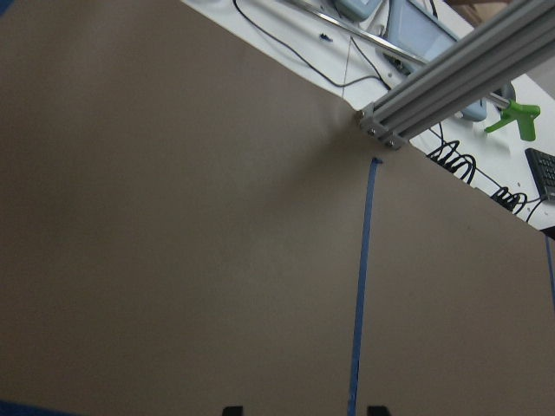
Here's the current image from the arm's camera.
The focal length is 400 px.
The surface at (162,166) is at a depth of 35 centimeters.
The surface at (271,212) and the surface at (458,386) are 29 centimeters apart.
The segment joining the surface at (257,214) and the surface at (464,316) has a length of 30 centimeters.
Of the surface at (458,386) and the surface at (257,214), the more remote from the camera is the surface at (458,386).
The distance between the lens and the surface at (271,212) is 39 centimeters.
